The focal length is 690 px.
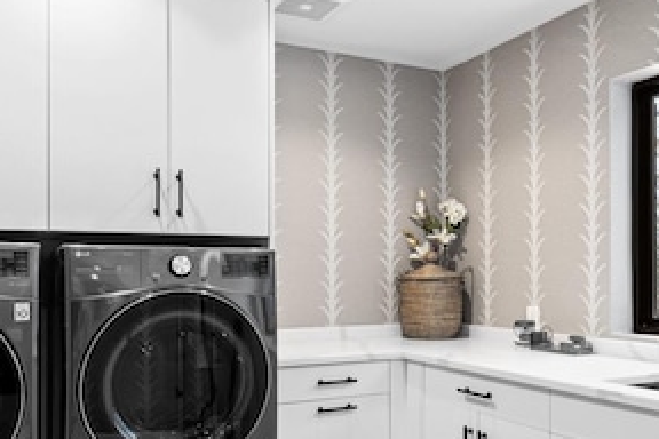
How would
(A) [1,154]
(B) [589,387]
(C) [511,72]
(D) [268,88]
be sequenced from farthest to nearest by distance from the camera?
(C) [511,72] → (D) [268,88] → (A) [1,154] → (B) [589,387]

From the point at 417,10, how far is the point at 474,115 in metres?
0.73

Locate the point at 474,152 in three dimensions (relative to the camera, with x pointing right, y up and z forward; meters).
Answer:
(0.74, 0.33, 3.50)

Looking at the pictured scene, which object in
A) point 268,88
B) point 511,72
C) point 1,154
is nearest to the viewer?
point 1,154

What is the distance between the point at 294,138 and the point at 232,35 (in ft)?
2.71

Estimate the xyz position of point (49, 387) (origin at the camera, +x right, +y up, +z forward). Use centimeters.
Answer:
(-93, -57, 233)

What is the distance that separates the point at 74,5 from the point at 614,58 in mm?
1962

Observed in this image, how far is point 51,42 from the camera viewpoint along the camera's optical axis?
233cm

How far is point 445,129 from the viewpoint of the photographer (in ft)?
12.3

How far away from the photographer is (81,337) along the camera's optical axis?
6.69 ft

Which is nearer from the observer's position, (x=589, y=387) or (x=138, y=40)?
(x=589, y=387)

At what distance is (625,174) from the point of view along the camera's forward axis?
8.93 feet

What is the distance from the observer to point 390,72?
3648 millimetres

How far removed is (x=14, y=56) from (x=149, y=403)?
46.0 inches

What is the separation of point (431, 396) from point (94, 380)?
1.24m

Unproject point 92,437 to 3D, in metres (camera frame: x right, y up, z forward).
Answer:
(-0.69, -0.65, 2.03)

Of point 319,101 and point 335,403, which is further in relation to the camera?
point 319,101

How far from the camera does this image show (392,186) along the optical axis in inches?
141

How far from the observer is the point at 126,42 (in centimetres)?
243

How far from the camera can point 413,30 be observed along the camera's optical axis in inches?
127

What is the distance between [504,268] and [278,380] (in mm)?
1327

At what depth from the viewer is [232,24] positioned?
8.54ft
